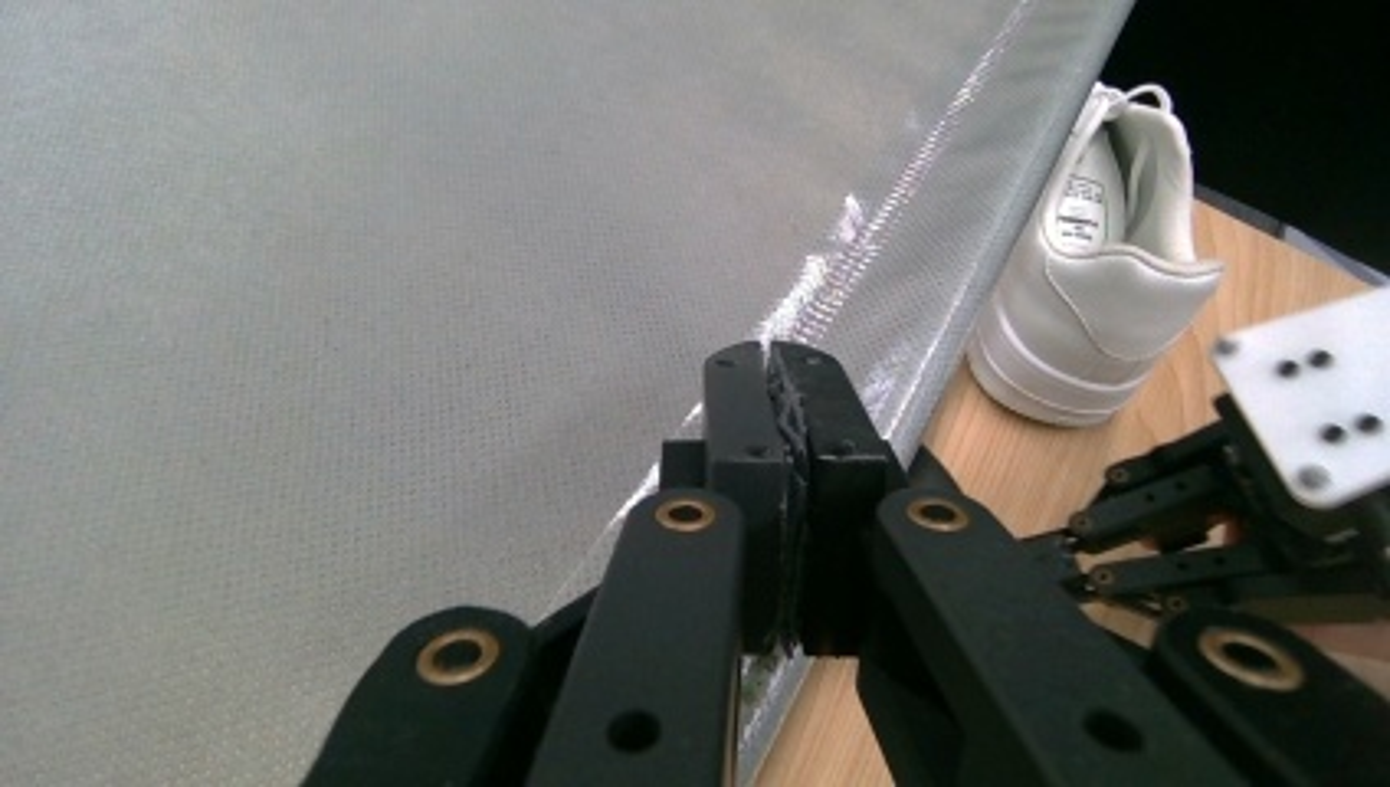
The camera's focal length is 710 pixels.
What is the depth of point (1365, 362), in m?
0.18
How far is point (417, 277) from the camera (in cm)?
12.6
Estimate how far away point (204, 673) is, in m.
0.09
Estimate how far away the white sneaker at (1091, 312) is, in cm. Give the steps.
True size ≈ 14.4 cm
Edge pixels: (1039, 418), (1182, 131)
Apparent size = √((1182 − 1039)² + (418 − 131)²) = 321 px
Distance = focal length × true size / apparent size = 710 × 14.4 / 321 = 31.9 cm
